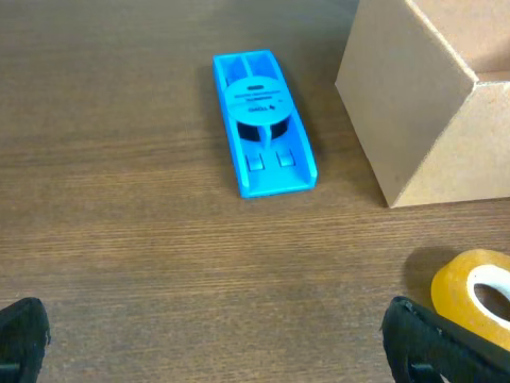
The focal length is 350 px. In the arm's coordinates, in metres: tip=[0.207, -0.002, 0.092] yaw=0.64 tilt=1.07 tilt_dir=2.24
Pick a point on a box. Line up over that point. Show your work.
Box: pixel (448, 80)
Going straight down, the gripper lands at: (225, 370)
Offset right in the image ≈ 0.111 m
Offset up in the image ≈ 0.113 m
Image right, in the arm's axes = (cos(yaw), sin(yaw)) = (cos(0.64), sin(0.64)) = (0.802, 0.597)
Image up, in the arm's axes = (-sin(yaw), cos(yaw)) = (-0.597, 0.802)
Move = offset right × image right + offset up × image up = 0.111 × (0.802, 0.597) + 0.113 × (-0.597, 0.802) = (0.022, 0.157) m
New position = tip + move = (0.207, -0.002) + (0.022, 0.157) = (0.229, 0.155) m
Length of the move = √(0.022² + 0.157²) = 0.159 m
Lined up to begin with (within 0.02 m)? 0.159 ≥ 0.02, so no
